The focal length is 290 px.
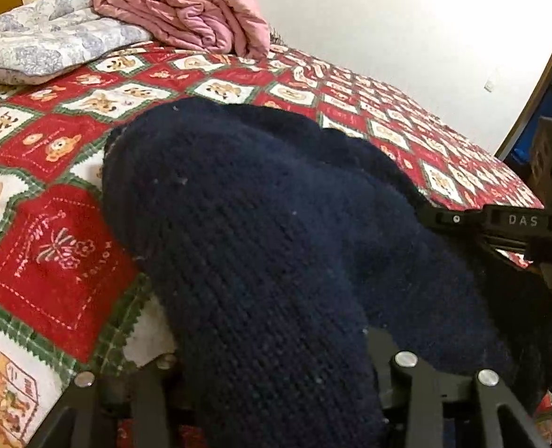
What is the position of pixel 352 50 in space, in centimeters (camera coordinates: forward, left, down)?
(170.1, -52.8, -123.2)

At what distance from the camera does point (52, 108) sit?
21.5 centimetres

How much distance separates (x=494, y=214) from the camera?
0.448 ft

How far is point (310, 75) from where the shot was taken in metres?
0.669

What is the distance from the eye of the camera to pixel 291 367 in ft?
0.208

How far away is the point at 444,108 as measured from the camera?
1.885m

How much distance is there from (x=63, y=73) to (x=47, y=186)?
0.267m

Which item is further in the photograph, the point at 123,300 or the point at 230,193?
the point at 123,300

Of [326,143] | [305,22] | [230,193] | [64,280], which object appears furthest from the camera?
[305,22]

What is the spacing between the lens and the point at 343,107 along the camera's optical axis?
53.2cm

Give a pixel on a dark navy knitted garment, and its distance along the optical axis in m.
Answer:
(274, 269), 0.077 m

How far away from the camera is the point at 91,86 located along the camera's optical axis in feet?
0.919

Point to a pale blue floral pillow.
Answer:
[29,39]

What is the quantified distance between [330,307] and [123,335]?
0.090m

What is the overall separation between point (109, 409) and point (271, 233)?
73mm

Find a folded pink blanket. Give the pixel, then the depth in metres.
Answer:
(181,7), 0.474 metres

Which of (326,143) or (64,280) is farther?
(326,143)

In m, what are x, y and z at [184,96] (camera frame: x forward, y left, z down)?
(0.339, 0.122, -0.170)

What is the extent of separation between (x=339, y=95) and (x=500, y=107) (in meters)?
2.228

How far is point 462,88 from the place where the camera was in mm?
1744

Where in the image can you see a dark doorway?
(551, 100)
